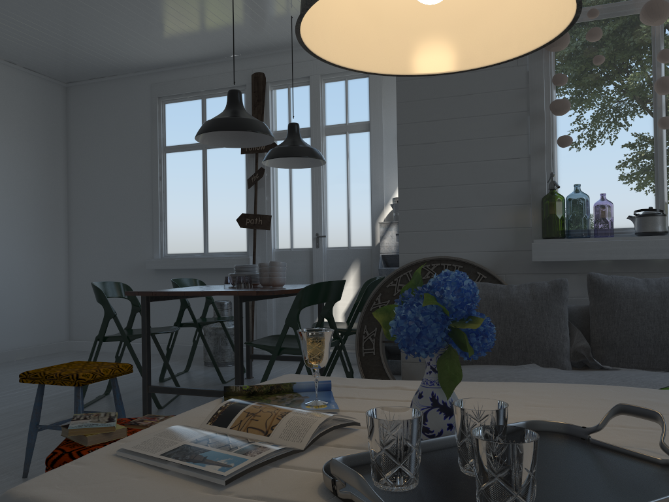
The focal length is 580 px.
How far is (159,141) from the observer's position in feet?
24.6

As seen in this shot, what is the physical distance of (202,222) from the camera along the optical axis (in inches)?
288

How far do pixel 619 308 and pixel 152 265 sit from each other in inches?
225

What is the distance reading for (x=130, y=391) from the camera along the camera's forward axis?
5154 millimetres

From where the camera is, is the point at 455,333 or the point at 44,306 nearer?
the point at 455,333

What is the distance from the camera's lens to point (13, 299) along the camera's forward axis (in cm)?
715

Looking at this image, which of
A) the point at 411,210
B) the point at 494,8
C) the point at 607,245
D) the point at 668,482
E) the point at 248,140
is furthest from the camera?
the point at 248,140

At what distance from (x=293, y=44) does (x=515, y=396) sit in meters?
5.99

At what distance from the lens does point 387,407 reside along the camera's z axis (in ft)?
3.26

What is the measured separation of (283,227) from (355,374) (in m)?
2.08

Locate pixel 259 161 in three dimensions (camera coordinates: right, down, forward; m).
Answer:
(-0.91, -1.21, 6.96)

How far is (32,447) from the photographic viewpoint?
3.05 meters

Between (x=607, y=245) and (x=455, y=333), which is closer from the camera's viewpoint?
(x=455, y=333)

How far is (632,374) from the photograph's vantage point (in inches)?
107

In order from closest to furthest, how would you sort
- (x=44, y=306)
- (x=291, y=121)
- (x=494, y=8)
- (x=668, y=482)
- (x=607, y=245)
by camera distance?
(x=668, y=482) → (x=494, y=8) → (x=607, y=245) → (x=291, y=121) → (x=44, y=306)

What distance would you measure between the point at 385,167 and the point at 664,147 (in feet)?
10.8

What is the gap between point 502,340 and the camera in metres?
3.08

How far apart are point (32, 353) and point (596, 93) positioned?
7.00 metres

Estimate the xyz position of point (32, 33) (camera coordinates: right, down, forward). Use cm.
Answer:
(-328, -248, 628)

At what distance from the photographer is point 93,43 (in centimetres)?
660

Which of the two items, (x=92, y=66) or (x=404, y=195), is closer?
(x=404, y=195)

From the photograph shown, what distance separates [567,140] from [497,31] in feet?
7.39

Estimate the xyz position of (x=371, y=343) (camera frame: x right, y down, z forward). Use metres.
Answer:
(0.25, 0.55, 3.90)
